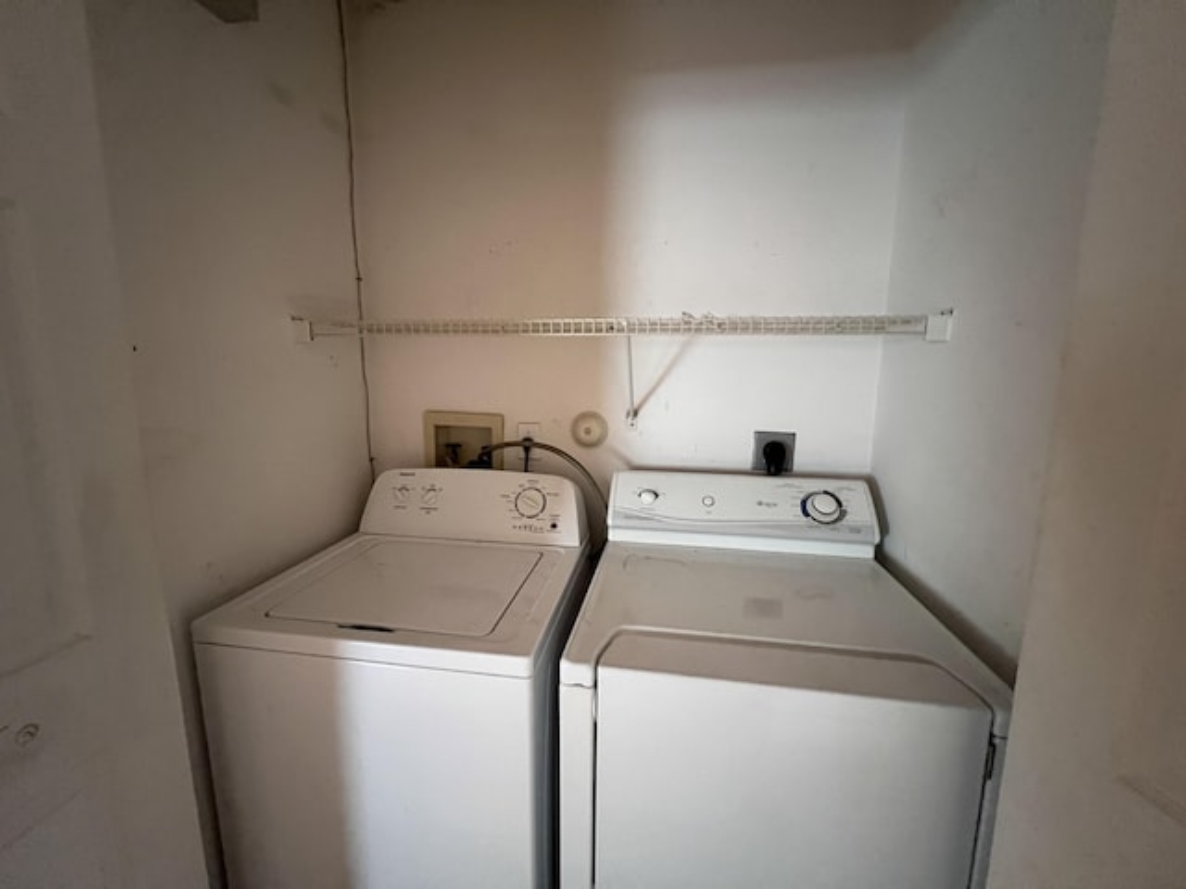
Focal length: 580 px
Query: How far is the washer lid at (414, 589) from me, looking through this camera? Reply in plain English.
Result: From the viewpoint of this photo, the washer lid at (414, 589) is 120 cm away.
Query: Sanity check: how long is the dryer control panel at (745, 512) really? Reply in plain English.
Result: A ruler laid along the dryer control panel at (745, 512) would read about 64 cm.
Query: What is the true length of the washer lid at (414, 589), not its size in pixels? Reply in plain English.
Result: The object referred to as the washer lid at (414, 589) is roughly 55 cm long.
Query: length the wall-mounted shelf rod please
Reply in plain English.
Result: The estimate for the length of the wall-mounted shelf rod is 153 cm.
